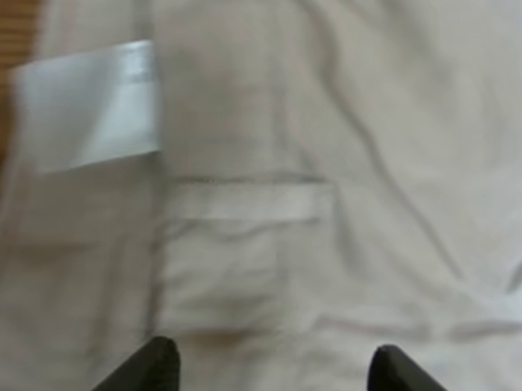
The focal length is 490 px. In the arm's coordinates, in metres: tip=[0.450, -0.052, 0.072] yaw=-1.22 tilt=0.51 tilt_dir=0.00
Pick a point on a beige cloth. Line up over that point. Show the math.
Beige cloth: pixel (449, 181)
Spot straight below the gripper: (232, 288)
Offset right in the picture ≈ 0.084 m
Offset up in the picture ≈ 0.040 m
Picture right, in the arm's axes = (cos(yaw), sin(yaw)) = (cos(-1.22), sin(-1.22)) = (0.344, -0.939)
Picture up, in the arm's axes = (-sin(yaw), cos(yaw)) = (0.939, 0.344)
Move = offset right · picture right + offset up · picture up = 0.084 · (0.344, -0.939) + 0.040 · (0.939, 0.344) = (0.066, -0.065) m
New position = tip + move = (0.450, -0.052) + (0.066, -0.065) = (0.516, -0.117) m
Length of the move = √(0.066² + (-0.065)²) = 0.093 m
Lined up before the move (within 0.02 m)? 0.093 ≥ 0.02, so no
